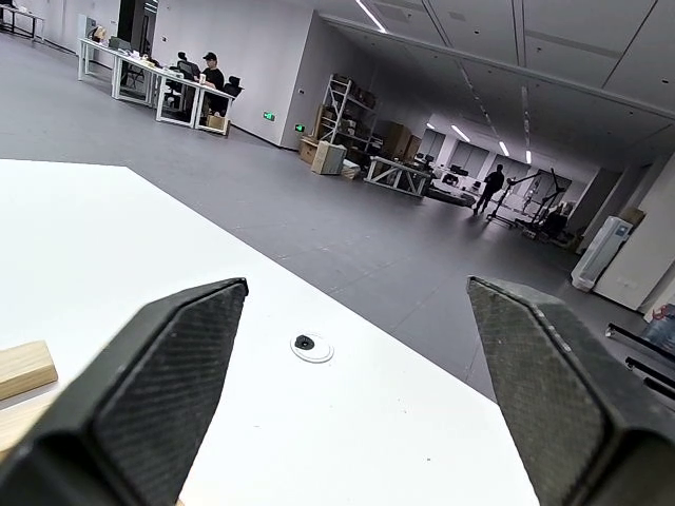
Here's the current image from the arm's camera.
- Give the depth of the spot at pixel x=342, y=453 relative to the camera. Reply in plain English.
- 31.3 centimeters, roughly.
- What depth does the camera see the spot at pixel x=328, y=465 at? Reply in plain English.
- Approximately 29.8 centimeters.
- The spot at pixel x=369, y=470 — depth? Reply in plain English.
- The depth is 30.7 centimeters.
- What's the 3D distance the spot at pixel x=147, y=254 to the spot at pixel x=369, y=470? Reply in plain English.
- Approximately 44.5 centimeters.
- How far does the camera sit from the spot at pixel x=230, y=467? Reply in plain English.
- The camera is 26.7 centimeters from the spot at pixel x=230, y=467.
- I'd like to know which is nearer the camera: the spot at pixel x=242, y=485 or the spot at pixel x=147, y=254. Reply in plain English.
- The spot at pixel x=242, y=485 is in front.
